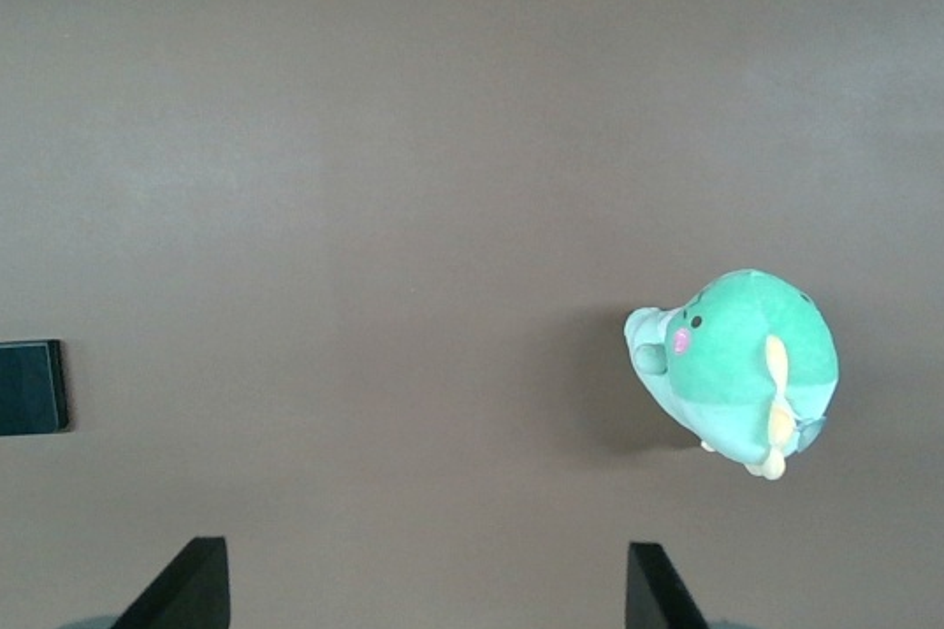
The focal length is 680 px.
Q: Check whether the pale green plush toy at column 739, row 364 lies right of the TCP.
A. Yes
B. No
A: A.
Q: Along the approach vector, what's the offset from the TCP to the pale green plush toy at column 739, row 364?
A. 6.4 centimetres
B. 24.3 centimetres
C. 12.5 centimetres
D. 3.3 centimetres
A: B.
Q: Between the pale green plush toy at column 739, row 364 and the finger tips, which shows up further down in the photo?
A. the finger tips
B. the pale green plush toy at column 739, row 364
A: A.
